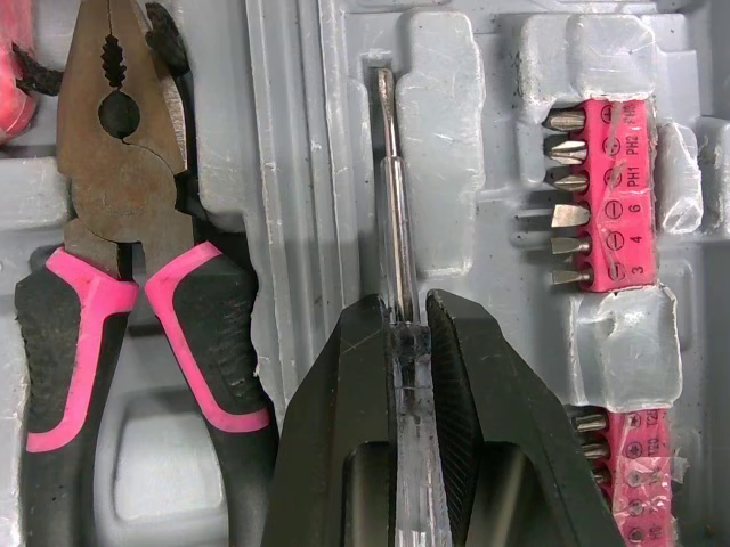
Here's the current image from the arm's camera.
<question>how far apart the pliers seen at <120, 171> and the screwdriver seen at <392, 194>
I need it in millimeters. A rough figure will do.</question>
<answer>60mm.</answer>
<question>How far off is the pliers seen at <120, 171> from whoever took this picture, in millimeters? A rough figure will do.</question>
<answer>96mm.</answer>
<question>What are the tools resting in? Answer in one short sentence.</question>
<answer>They are resting in a grey moulded plastic tool case.</answer>
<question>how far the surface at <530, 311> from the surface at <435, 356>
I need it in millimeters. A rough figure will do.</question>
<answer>37mm.</answer>
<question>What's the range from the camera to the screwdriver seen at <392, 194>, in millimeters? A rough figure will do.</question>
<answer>105mm.</answer>
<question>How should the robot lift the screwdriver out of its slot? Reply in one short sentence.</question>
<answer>Grip it firmly by its clear handle and lift it straight up out of the slot.</answer>
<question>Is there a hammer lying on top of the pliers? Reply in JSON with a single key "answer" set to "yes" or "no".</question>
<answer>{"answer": "no"}</answer>
